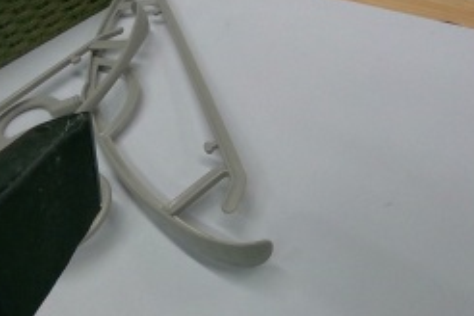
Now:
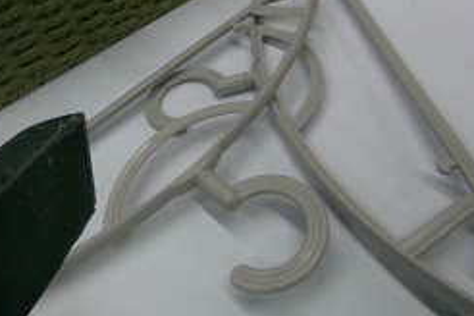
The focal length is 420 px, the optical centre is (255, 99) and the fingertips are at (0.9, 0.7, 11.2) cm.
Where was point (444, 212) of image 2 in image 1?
[200, 179]
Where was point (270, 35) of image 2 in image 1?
[104, 64]
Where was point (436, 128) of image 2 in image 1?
[214, 121]
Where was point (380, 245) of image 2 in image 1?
[152, 211]
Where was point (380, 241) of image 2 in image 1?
[151, 208]
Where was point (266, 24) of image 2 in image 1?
[105, 56]
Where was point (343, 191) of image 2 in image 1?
[133, 176]
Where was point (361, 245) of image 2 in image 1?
[144, 215]
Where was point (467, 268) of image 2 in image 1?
[218, 218]
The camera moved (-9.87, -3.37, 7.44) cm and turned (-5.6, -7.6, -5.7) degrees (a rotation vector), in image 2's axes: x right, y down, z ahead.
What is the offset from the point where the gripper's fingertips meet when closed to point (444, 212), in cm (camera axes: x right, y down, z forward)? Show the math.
Match in image 1: (200, 179)
Lens distortion: small
With the camera's turn undone = (200, 179) rotated by (5.6, 7.6, 5.7) degrees = (251, 134)
Shift in x = 251 − 444 = -193 px
Pixels from centre = 251 − 255 = -4 px
Depth = (focal length × move right − pixels from centre × move ahead) / shift = (420 × (-9.87) − (-4) × 7.44) / (-193) = (-4145.4 − (-29.76)) / (-193) = -4115.64 / (-193) = 21.3 cm
Right of the camera = (x − centre x) × depth / focal length = (444 − 255) × 21.3 / 420 = 9.6 cm
Down from the camera = (y − centre y) × depth / focal length = (212 − 99) × 21.3 / 420 = 5.7 cm
Offset = (right, down, depth) − fingertips = (9.6, 5.7, 21.3) − (0.9, 0.7, 11.2) = (8.7, 5.0, 10.1) cm
Between the fingers? no
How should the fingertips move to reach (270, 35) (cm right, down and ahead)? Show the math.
Match in image 1: (104, 64)
Lens distortion: small
With the camera's turn undone = (104, 64) rotated by (5.6, 7.6, 5.7) degrees = (169, 12)
Shift in x = 169 − 270 = -101 px
Pixels from centre = 169 − 255 = -86 px
Depth = (focal length × move right − pixels from centre × move ahead) / shift = (420 × (-9.87) − (-86) × 7.44) / (-101) = (-4145.4 − (-639.84)) / (-101) = -3505.56 / (-101) = 34.7 cm
Right of the camera = (x − centre x) × depth / focal length = (270 − 255) × 34.7 / 420 = 1.2 cm
Down from the camera = (y − centre y) × depth / focal length = (35 − 99) × 34.7 / 420 = -5.3 cm
Offset = (right, down, depth) − fingertips = (1.2, -5.3, 34.7) − (0.9, 0.7, 11.2) = (0.3, -6.0, 23.5) cm
Between the fingers? no
